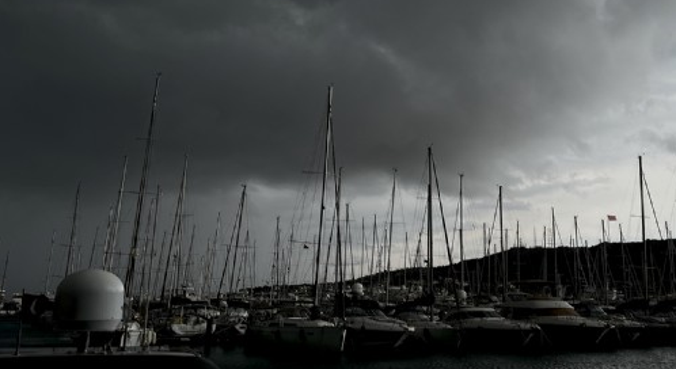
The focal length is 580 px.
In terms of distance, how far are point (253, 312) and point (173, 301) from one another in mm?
13304

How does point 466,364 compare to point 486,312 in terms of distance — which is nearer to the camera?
point 466,364

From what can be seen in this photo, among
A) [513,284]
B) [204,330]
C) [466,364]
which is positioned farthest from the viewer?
[513,284]

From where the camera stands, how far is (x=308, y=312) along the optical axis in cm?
5804

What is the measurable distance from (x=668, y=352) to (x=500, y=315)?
48.4 feet

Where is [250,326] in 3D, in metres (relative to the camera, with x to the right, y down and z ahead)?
(-7.90, 12.77, 52.53)

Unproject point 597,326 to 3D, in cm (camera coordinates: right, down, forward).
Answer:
(2312, 1261, 5252)

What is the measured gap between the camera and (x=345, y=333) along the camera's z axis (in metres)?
45.5

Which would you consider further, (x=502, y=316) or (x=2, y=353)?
(x=502, y=316)

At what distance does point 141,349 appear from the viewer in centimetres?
2133

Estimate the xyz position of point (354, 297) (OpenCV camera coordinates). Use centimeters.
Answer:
(196, 1327, 6844)

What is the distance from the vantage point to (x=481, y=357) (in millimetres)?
46745

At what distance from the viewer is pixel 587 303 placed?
257ft

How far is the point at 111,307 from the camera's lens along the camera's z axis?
2031 centimetres

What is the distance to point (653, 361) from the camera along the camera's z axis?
4593 cm

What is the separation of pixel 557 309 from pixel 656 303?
2874cm

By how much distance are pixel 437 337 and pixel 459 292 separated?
76.3 feet

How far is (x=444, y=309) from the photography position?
7111 centimetres

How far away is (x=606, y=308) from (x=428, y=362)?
42235mm

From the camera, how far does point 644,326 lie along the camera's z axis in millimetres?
59334

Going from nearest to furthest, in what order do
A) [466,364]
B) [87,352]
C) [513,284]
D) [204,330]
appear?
[87,352]
[466,364]
[204,330]
[513,284]

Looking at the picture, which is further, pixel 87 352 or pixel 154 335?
pixel 154 335

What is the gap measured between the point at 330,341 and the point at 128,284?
15951 millimetres
